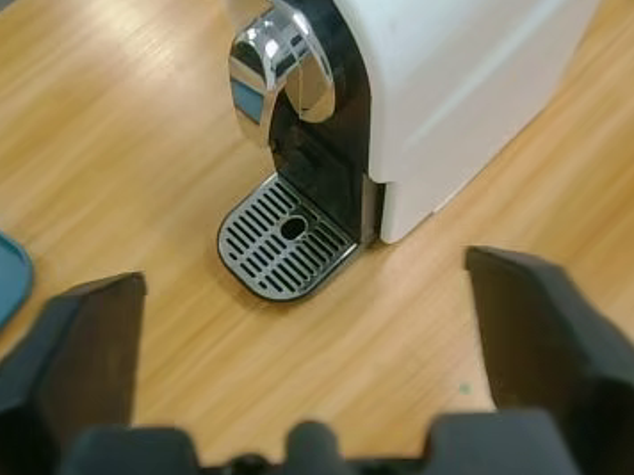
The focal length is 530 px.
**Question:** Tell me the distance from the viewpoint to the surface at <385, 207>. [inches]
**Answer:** About 13.0 in

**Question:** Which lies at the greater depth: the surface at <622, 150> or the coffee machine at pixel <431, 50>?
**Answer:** The surface at <622, 150>

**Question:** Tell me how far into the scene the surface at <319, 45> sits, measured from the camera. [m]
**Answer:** About 0.218 m

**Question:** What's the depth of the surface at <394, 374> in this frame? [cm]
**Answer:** About 34.8 cm

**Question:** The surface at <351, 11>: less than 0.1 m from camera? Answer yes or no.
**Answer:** No

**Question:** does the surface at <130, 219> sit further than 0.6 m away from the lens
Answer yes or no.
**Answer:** No

